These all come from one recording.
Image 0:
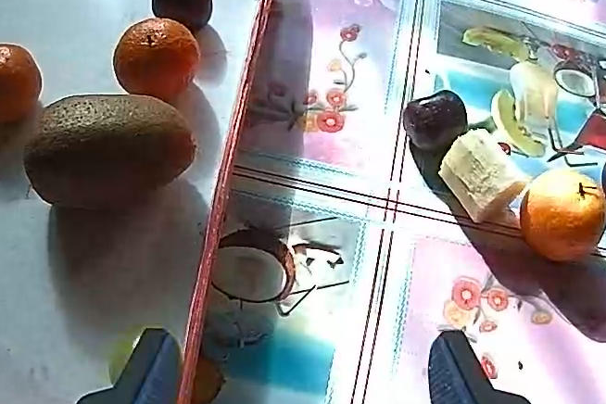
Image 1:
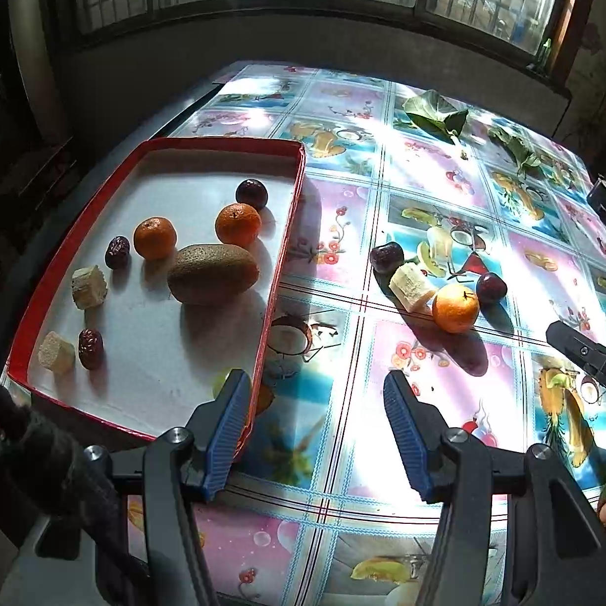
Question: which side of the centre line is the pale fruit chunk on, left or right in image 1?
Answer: right

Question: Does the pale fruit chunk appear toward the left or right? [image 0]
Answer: right

